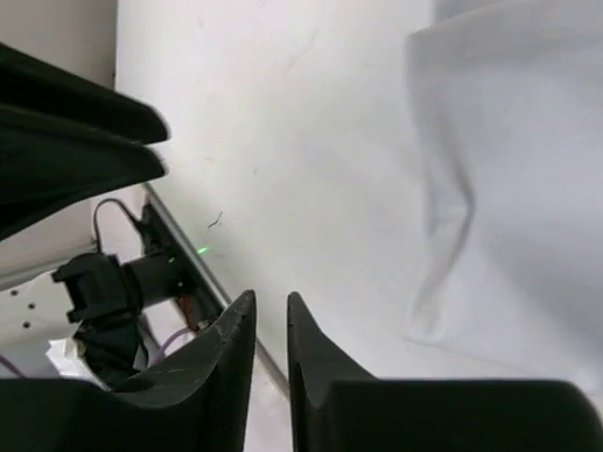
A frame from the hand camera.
(1) What's the distance between the spot at pixel x=311, y=287 and the spot at pixel x=478, y=372 (millimeters)?
Solution: 152 mm
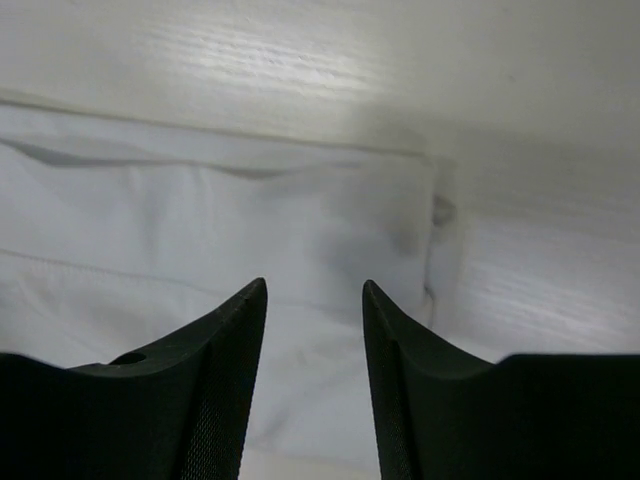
(2) What's the distance between the spot at pixel x=482, y=54 and the spot at pixel x=568, y=72 (millimeters)?
Solution: 31 mm
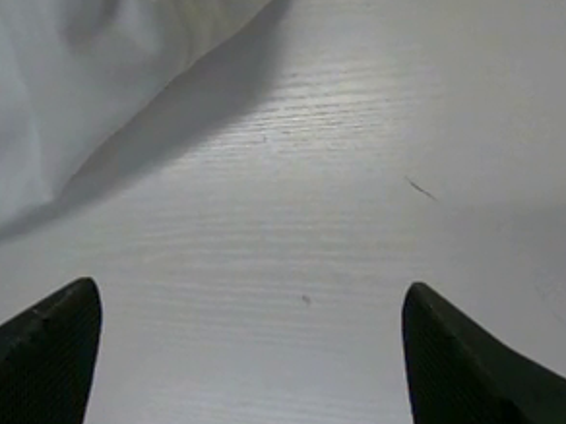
(3) What's the distance between the spot at pixel x=522, y=181 and the spot at pixel x=291, y=45 (millimeters)?
Solution: 114 mm
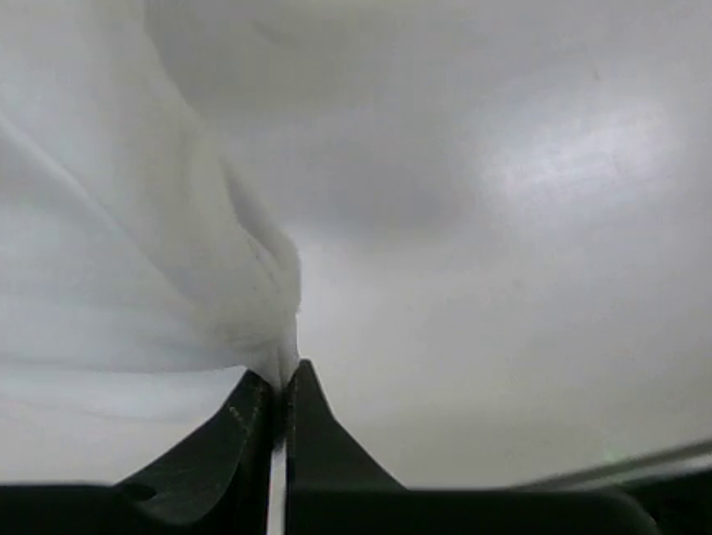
(4) What's the distance between the spot at pixel x=709, y=23 and the spot at pixel x=135, y=89 (millimeters)?
Solution: 207 mm
